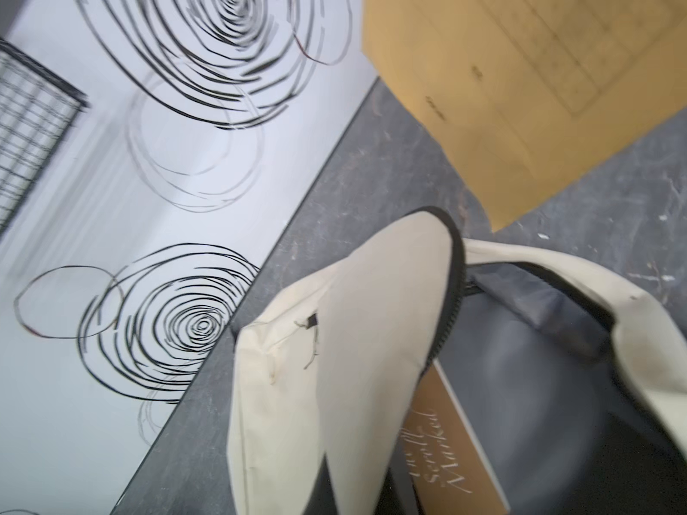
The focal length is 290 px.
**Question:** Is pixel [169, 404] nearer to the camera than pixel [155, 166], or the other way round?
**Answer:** pixel [155, 166]

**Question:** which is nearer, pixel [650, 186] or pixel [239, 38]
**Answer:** pixel [650, 186]

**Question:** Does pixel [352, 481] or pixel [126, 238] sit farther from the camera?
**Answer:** pixel [126, 238]

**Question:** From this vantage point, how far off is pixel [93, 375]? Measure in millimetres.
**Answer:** roughly 503 mm

